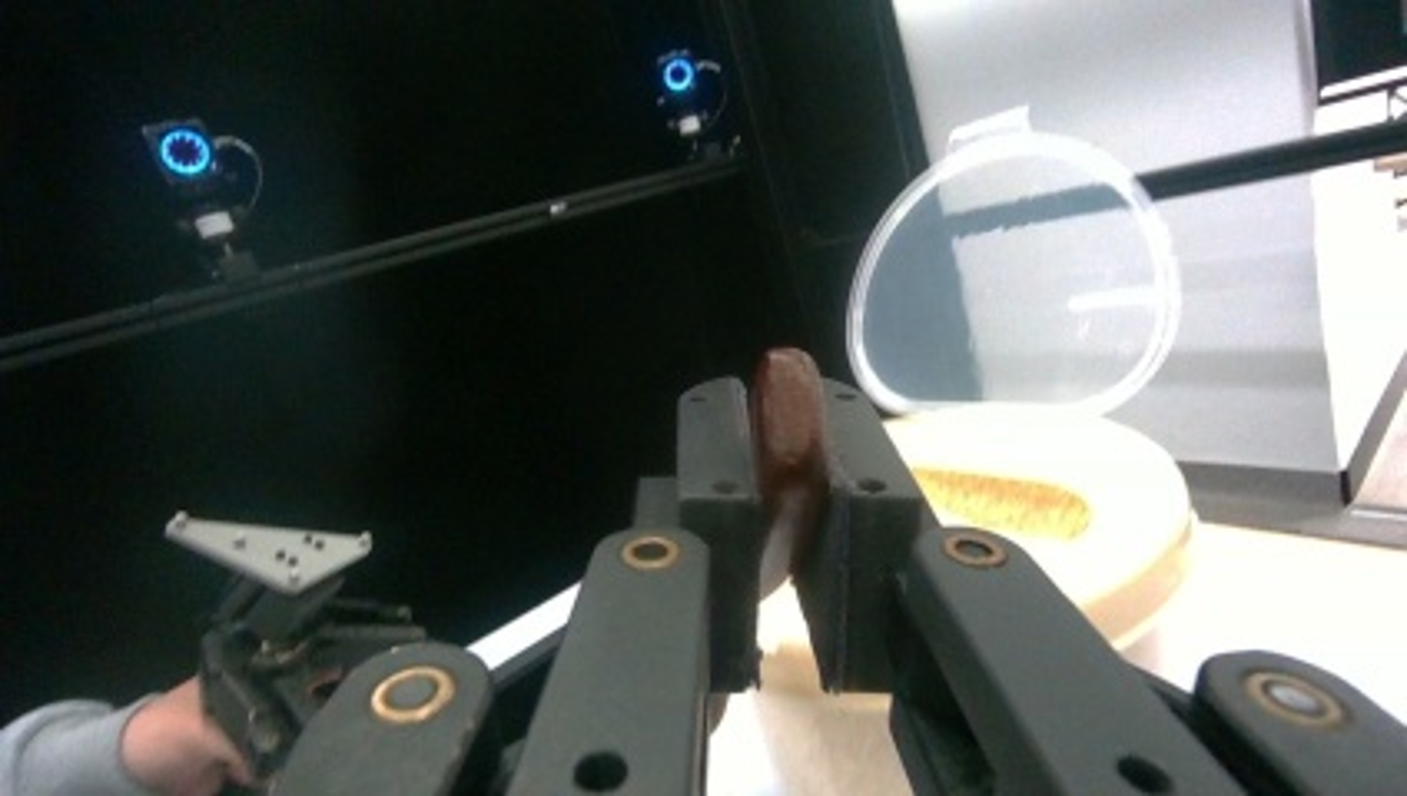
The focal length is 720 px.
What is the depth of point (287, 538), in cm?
37.0
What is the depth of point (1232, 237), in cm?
151.7
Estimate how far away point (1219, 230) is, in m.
1.527
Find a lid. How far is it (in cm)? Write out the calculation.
Pixel: (1013, 293)
Endpoints: (1013, 134), (1013, 402)
Span in pixels = 402 - 134 = 268 px
Actual span: about 12.1 cm
Distance = focal length * actual span / span in pixels = 720 * 12.1 / 268 = 32.5 cm
